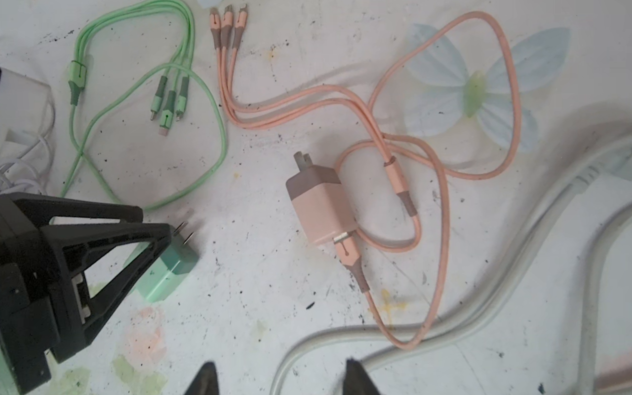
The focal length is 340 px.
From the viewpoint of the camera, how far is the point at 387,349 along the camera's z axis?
0.797 ft

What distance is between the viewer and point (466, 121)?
251 millimetres

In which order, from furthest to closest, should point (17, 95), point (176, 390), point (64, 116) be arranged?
1. point (64, 116)
2. point (176, 390)
3. point (17, 95)

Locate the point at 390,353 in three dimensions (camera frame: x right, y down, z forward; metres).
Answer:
(0.049, 0.098, 0.238)

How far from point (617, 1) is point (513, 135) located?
10.7 centimetres

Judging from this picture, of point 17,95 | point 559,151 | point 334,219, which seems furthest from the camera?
point 559,151

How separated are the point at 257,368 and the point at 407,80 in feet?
0.766

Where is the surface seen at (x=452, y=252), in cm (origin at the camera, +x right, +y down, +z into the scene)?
(9.2, 3.4, 24.3)

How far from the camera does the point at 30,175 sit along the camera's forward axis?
31.5 centimetres

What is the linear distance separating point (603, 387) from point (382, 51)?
9.65 inches

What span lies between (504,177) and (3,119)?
29.0cm

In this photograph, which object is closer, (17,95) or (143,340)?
(17,95)

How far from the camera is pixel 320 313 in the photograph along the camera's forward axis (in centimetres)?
25.3

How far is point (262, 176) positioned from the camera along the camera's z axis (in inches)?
10.76

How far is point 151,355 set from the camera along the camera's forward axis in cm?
27.2

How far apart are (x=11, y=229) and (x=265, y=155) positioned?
0.559 feet

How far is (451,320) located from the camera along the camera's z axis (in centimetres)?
23.2

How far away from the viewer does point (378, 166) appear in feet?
0.848

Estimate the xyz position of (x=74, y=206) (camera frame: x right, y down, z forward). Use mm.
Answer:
(-161, 6, 207)

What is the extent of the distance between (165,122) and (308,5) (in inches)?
6.24

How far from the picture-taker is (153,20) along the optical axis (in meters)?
0.312

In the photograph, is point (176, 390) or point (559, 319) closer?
point (559, 319)

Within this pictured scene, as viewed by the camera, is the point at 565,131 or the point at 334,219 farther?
the point at 565,131
